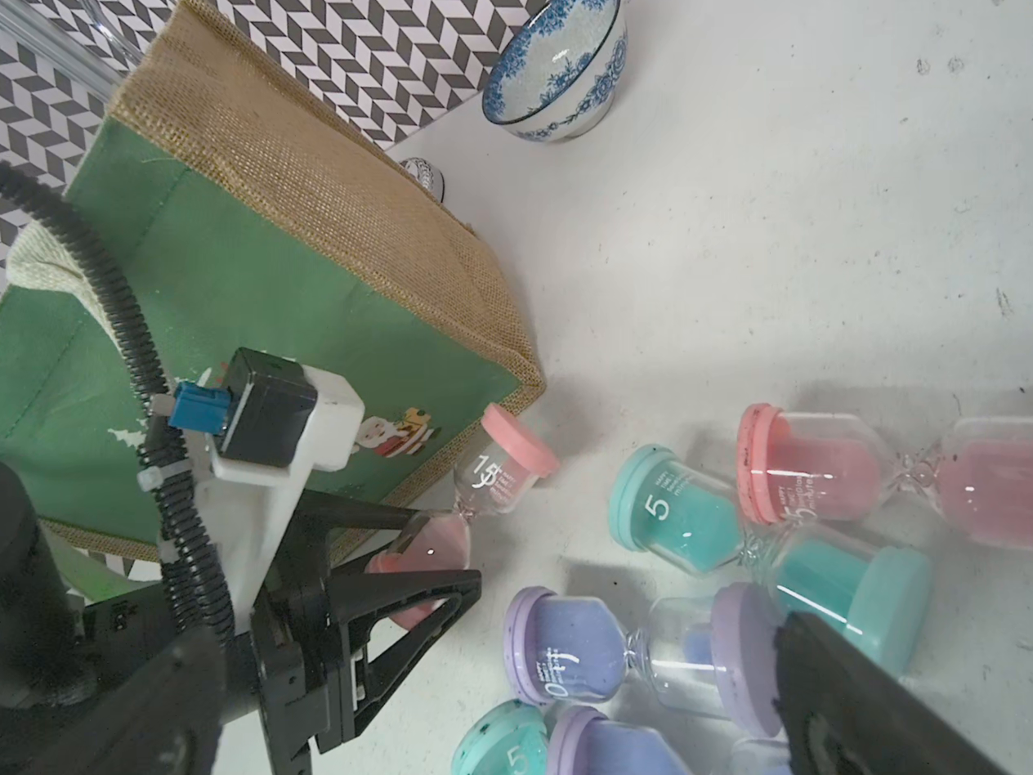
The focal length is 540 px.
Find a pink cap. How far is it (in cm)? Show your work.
Pixel: (503, 427)
Opposite edges: (485, 412), (552, 472)
Size in pixels = √((552 - 485)² + (472 - 412)²) = 90 px
Actual size ≈ 4.3 cm
Distance from the camera = focal length · actual size / size in pixels = 540 · 4.3 / 90 = 25.8 cm
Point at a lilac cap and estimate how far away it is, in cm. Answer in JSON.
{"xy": [743, 608], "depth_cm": 17.9}
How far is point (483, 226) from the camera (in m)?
0.45
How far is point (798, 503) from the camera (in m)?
0.20
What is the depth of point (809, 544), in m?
0.19
